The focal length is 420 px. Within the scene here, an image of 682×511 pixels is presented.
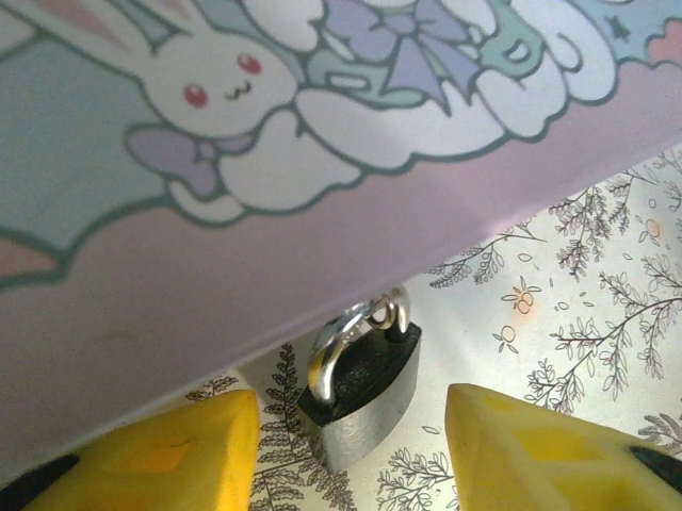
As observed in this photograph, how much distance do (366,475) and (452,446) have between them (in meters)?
0.030

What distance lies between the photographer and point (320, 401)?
0.091 metres

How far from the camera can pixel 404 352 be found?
0.334ft

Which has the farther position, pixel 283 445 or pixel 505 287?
pixel 505 287

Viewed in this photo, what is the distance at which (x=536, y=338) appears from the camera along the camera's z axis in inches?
5.68

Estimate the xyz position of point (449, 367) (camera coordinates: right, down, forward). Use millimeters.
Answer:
(32, 34, 127)

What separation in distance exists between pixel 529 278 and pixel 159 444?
12.9 cm

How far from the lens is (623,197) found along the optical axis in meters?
0.188

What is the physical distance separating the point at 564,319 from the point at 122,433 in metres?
0.144

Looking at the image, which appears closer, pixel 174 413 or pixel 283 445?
pixel 174 413

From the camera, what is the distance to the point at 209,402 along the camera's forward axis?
84 mm

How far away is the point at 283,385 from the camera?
106 millimetres

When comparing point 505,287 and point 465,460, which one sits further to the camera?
point 505,287

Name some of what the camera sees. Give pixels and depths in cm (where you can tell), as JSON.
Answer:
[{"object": "pastel bunny tin", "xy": [320, 160]}, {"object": "padlock", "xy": [362, 384], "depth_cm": 9.6}]

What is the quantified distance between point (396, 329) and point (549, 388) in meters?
0.075

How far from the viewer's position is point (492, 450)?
65mm

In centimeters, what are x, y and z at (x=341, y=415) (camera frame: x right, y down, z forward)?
(-0.1, 3.5, 9.1)

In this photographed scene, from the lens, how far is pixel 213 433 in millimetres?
72
